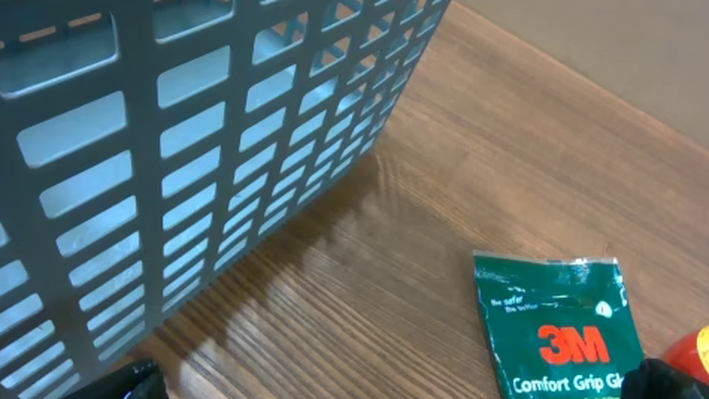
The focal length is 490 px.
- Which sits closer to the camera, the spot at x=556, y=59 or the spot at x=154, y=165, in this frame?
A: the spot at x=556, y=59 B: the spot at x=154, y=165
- B
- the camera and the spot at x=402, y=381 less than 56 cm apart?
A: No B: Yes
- B
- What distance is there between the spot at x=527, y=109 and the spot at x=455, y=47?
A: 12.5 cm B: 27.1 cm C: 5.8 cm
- A
